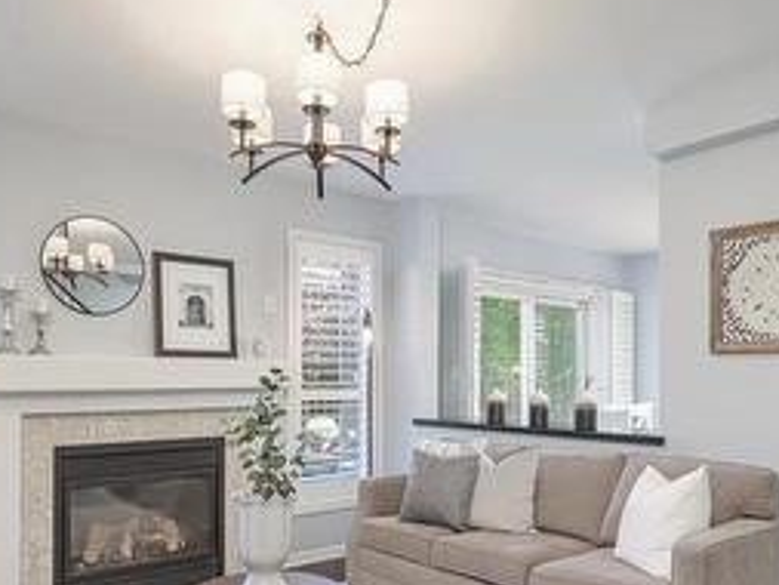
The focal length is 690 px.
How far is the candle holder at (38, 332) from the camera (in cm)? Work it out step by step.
Endpoints: (39, 303), (38, 355)
True span ~ 26.8 cm
Span in pixels = sqrt((39 - 38)**2 + (355 - 303)**2) = 52 px
Depth = focal length * true span / span in pixels = 690 * 26.8 / 52 = 355.6 cm
